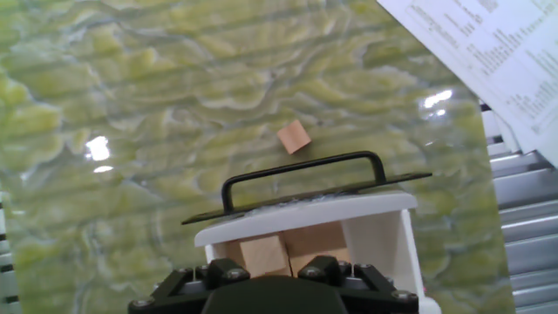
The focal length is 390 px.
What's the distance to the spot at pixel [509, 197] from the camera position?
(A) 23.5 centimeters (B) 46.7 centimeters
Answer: (B) 46.7 centimeters
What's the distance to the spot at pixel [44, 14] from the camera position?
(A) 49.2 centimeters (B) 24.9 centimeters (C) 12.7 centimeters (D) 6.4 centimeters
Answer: (A) 49.2 centimeters
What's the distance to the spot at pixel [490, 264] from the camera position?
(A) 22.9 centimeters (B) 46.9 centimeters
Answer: (B) 46.9 centimeters
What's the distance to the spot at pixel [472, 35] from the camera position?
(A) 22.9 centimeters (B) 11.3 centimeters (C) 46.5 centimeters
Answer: (C) 46.5 centimeters
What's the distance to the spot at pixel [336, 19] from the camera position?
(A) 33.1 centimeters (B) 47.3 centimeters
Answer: (B) 47.3 centimeters
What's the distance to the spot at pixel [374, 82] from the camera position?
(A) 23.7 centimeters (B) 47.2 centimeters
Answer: (B) 47.2 centimeters
